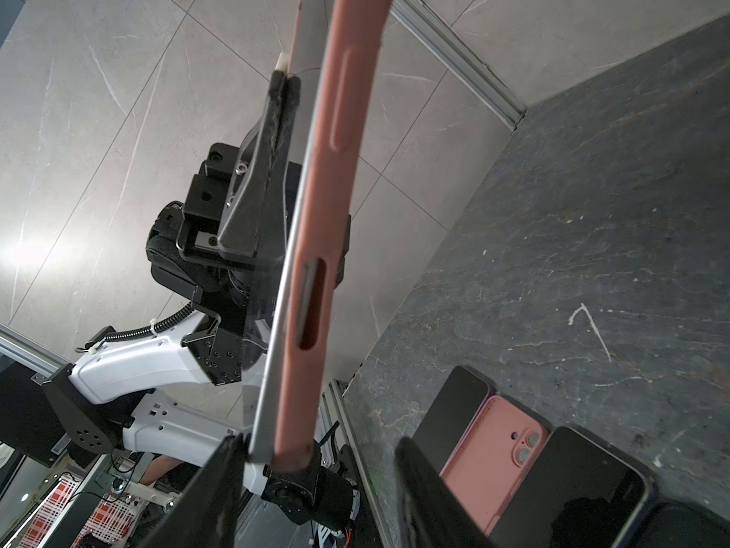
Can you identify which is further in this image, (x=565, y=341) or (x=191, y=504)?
(x=565, y=341)

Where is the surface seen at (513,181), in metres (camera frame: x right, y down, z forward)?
(0.260, -0.157, 0.601)

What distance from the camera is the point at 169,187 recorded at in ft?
1.968

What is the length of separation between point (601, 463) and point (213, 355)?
1.055 ft

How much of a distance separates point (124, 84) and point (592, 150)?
0.825m

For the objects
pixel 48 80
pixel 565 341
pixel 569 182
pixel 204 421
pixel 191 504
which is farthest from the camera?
pixel 48 80

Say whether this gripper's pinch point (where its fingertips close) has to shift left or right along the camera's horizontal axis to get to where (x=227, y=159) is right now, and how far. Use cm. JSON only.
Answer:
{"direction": "left", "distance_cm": 6.8}

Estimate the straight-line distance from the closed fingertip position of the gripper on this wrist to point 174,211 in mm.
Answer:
217

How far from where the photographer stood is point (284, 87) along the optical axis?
114 millimetres

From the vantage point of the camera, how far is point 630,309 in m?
0.323

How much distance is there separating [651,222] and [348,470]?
0.488m

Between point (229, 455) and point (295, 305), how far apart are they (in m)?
0.051

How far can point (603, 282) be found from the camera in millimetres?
359

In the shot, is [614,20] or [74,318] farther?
[74,318]

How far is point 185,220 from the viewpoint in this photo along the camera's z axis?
0.167 m

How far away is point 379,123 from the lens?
0.708 m

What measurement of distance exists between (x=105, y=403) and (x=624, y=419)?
1.702 ft

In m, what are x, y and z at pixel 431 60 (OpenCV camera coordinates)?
(0.141, -0.450, 0.721)

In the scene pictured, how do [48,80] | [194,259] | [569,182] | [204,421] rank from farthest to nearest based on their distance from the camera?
1. [48,80]
2. [569,182]
3. [204,421]
4. [194,259]

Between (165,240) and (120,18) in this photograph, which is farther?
(120,18)

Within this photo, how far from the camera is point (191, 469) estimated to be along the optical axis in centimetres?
95.2

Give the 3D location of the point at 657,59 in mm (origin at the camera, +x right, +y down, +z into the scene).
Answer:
(386, -271, 483)

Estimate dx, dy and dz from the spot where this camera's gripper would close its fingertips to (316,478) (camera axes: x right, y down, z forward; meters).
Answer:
(-0.054, 0.215, 0.325)

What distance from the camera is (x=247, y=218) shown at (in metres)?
0.143

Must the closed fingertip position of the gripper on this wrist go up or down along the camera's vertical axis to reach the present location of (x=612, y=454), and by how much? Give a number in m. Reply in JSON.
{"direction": "down", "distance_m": 0.076}

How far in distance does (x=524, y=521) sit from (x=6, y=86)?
3.322 ft

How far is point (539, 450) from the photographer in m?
0.306
